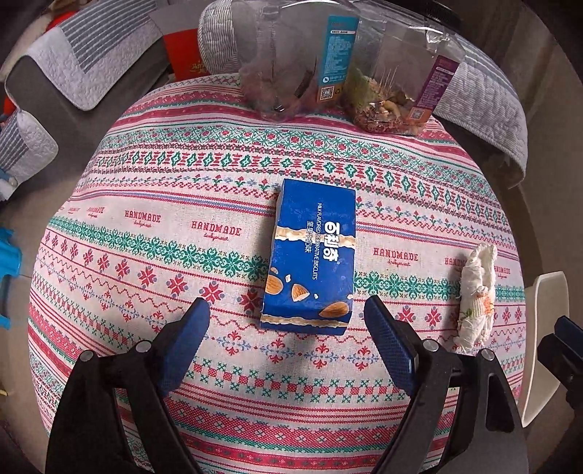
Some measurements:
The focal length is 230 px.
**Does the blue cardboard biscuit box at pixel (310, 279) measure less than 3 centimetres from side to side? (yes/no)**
No

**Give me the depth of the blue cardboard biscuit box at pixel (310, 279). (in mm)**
134

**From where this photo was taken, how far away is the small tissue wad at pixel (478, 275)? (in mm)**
129

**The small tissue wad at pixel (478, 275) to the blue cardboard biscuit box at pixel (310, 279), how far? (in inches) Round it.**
5

